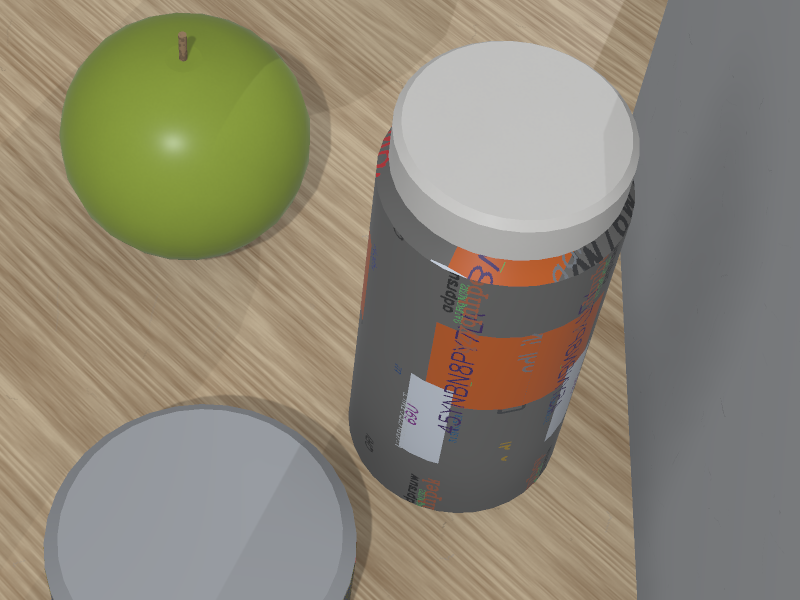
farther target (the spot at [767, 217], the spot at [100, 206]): spot at [100, 206]
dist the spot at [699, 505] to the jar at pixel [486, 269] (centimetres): 9
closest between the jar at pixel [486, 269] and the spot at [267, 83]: jar at pixel [486, 269]
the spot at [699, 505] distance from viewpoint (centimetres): 40
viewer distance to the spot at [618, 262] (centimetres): 54
